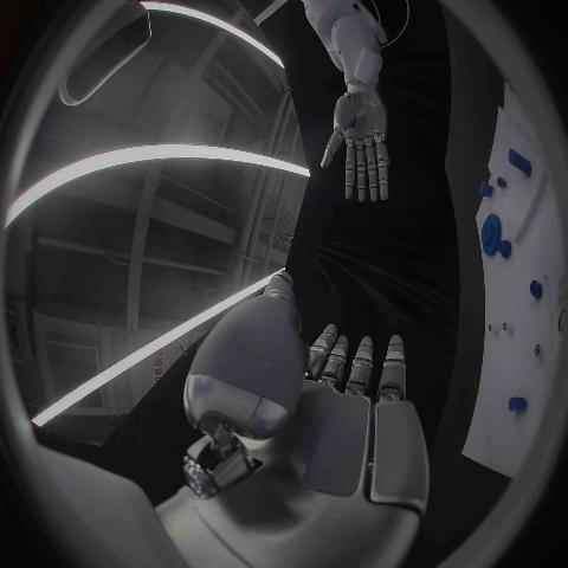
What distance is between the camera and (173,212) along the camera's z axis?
170.4 cm

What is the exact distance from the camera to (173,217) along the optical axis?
1.715 m
